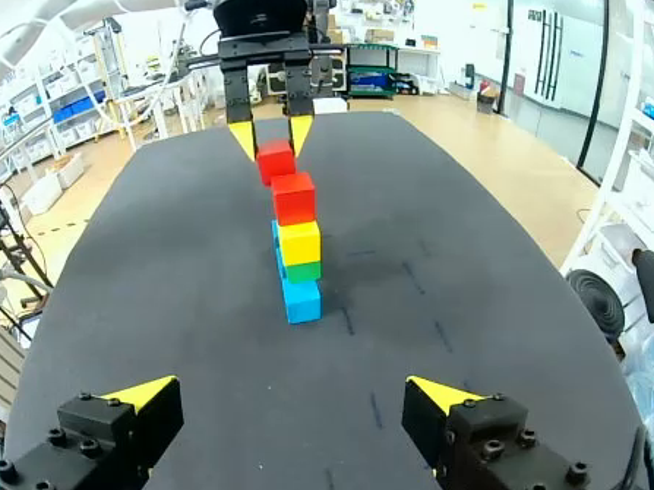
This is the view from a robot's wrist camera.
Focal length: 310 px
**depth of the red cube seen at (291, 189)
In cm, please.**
22.1 cm

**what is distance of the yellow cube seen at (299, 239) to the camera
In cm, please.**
23.4 cm

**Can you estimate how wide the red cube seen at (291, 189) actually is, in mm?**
30 mm

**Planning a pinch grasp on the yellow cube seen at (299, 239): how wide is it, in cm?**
2.9 cm

